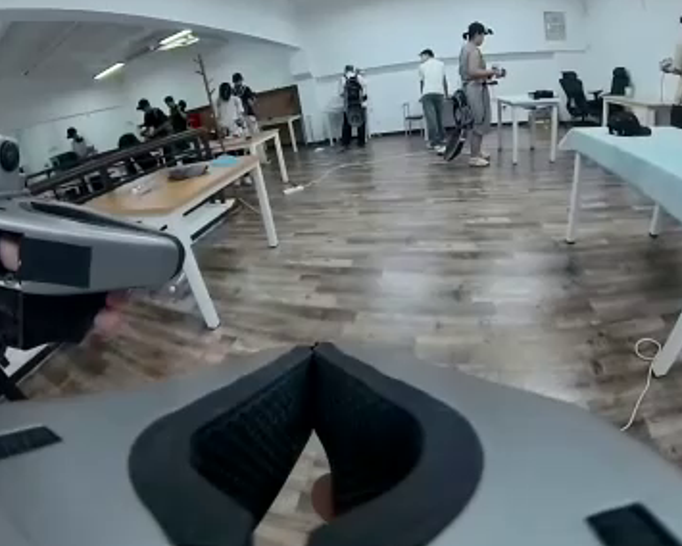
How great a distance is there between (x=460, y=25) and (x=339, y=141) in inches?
130.78

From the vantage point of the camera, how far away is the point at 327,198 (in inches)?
119.47

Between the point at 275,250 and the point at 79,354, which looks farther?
the point at 275,250

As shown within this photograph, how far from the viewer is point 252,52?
15.266 feet

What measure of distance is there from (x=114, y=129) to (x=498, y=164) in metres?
8.240

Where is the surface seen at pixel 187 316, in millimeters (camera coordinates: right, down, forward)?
(-941, 300, 1694)

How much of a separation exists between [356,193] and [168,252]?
9.951 ft

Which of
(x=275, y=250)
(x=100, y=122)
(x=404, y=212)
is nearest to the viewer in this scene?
(x=275, y=250)

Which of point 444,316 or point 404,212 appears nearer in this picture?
point 444,316

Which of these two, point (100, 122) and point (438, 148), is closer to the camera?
point (438, 148)

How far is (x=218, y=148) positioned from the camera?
115.27 inches

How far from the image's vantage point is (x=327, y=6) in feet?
13.421

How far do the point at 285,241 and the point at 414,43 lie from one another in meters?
4.822

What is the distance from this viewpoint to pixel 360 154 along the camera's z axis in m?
4.479

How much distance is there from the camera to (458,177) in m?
3.015

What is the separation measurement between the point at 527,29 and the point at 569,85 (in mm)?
1324

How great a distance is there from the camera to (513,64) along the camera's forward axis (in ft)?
13.422

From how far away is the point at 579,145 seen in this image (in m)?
1.335

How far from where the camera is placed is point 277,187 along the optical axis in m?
3.617

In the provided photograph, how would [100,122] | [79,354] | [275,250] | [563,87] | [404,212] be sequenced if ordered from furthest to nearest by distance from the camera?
[100,122] > [563,87] > [404,212] > [275,250] > [79,354]

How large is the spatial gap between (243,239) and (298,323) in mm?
1259

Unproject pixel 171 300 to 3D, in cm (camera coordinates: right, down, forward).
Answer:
(-114.1, 23.2, 182.9)

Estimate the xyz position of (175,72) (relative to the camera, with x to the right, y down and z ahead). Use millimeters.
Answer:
(-3757, -4380, 4871)
